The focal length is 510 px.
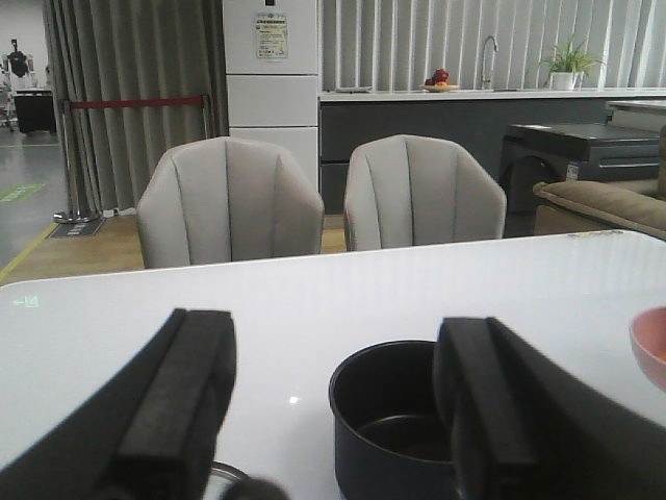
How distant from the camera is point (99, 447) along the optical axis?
0.228 ft

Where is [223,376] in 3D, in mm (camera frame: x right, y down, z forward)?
(-21, 29, 98)

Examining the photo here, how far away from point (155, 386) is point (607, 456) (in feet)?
0.22

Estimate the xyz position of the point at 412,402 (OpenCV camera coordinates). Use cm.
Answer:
(8.1, 18.2, 53.0)

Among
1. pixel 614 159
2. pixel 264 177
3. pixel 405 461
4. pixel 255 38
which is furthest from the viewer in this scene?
pixel 255 38

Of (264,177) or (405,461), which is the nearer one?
(405,461)

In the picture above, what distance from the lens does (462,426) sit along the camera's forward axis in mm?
89

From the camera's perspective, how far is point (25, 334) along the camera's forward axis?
704 mm

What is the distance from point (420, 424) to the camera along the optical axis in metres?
0.53

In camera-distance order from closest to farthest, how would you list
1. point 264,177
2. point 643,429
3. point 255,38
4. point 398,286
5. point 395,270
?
point 643,429, point 398,286, point 395,270, point 264,177, point 255,38

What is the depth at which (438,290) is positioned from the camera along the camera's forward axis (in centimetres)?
84.9

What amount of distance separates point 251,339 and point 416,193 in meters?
0.89

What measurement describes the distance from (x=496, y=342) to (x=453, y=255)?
932 mm

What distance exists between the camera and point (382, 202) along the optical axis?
4.689 feet

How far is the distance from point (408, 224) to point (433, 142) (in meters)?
0.26

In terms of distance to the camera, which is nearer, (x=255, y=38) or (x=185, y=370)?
(x=185, y=370)

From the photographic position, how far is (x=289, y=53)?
299.1cm

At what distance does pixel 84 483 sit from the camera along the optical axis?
0.06 metres

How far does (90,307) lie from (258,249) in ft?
2.15

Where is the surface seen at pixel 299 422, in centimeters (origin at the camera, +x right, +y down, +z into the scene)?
(-3.6, 20.1, 52.7)

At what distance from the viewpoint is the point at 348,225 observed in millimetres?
1347

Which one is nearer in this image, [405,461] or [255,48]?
[405,461]

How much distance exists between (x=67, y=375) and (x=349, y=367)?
363 millimetres
